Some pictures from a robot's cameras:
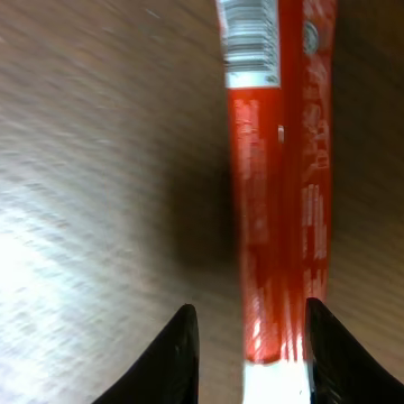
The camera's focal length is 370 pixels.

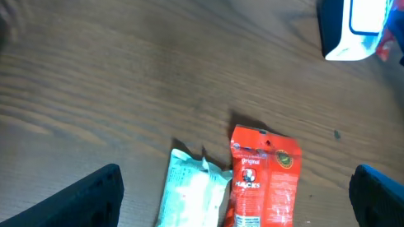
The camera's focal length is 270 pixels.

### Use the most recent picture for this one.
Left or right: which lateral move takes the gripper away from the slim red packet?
Left

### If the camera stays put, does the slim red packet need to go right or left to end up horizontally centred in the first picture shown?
Left

